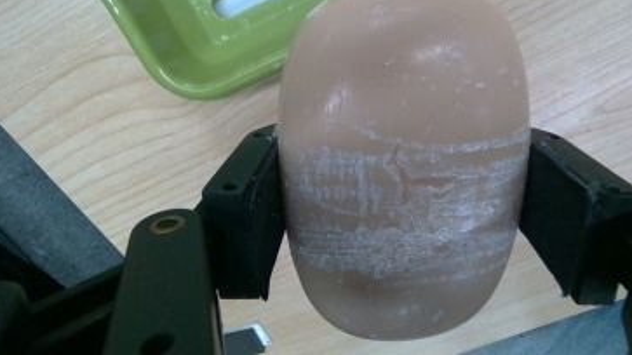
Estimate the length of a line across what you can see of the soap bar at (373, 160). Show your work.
True size: about 4.7 cm
Edges: (281, 160), (526, 160)
Size in pixels = 526 - 281 = 245 px
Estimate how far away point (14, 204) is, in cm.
97.1
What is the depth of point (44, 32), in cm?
16.7
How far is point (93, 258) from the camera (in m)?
1.04
